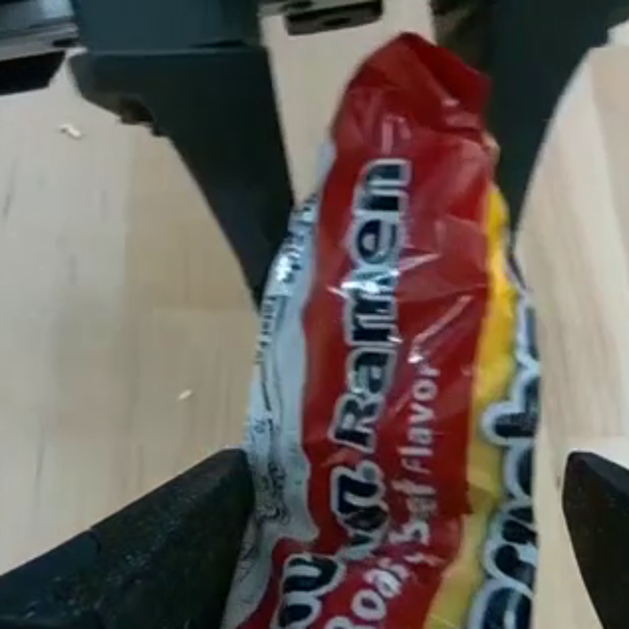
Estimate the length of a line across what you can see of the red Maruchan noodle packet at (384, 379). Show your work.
Real span ~ 4.2 cm
Opposite edges: (257, 369), (536, 392)
Span in pixels = sqrt((536 - 257)**2 + (392 - 369)**2) = 280 px
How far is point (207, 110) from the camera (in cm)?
10.8
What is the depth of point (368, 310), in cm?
9.3
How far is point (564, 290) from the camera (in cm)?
24.9
